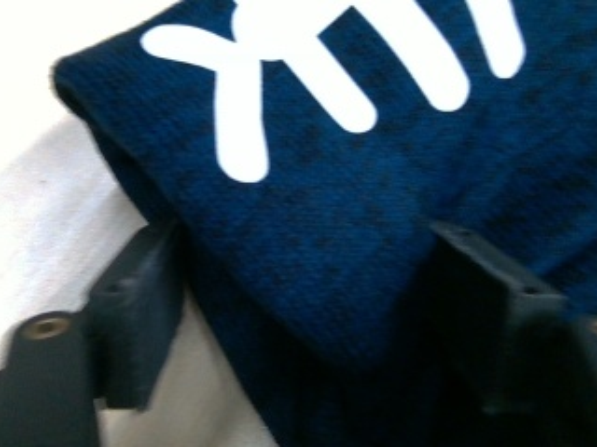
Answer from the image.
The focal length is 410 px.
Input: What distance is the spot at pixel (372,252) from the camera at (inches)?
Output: around 3.4 inches
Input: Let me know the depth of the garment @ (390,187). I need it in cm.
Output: around 9.2 centimeters
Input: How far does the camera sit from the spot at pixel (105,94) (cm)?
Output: around 7.8 centimeters
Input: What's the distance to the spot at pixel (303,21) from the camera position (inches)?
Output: around 3.7 inches
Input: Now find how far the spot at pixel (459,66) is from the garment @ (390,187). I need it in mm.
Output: around 42 millimeters
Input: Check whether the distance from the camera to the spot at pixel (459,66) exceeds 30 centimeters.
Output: no
